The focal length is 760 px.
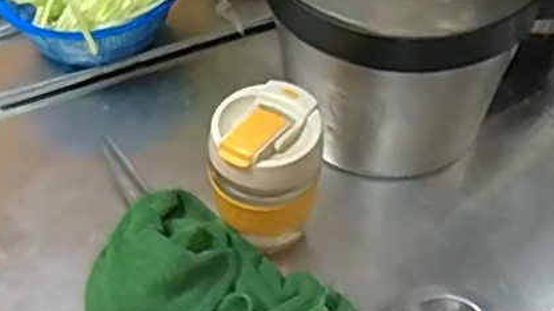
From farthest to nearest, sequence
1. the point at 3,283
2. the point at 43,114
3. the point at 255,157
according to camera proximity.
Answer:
the point at 43,114, the point at 3,283, the point at 255,157

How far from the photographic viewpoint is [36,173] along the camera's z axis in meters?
0.70

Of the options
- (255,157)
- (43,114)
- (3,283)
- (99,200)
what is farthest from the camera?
(43,114)

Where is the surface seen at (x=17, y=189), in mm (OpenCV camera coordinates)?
(-236, 31, 686)

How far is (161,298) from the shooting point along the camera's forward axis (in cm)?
53.7

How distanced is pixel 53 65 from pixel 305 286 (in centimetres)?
34.8

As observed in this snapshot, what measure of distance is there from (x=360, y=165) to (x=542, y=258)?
0.550ft

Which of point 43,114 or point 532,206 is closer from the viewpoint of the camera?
point 532,206

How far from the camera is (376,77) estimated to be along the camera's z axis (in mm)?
608

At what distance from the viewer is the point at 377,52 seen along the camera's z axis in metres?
0.56

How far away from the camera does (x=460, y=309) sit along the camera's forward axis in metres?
0.55

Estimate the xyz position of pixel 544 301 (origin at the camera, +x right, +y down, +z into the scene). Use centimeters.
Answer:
(21.0, 11.5, 60.4)

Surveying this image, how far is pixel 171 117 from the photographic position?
0.75 meters

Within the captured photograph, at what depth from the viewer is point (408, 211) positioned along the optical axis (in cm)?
67.1

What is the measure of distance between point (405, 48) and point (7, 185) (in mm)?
379

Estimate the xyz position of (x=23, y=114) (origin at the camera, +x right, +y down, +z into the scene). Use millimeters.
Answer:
(-247, -40, 737)

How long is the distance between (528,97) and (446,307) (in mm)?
288

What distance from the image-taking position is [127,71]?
76.3 centimetres

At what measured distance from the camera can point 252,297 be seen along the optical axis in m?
0.57

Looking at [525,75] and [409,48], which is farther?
[525,75]

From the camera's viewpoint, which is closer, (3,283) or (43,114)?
(3,283)

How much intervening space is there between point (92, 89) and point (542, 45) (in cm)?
44.3

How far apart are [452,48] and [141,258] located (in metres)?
0.27
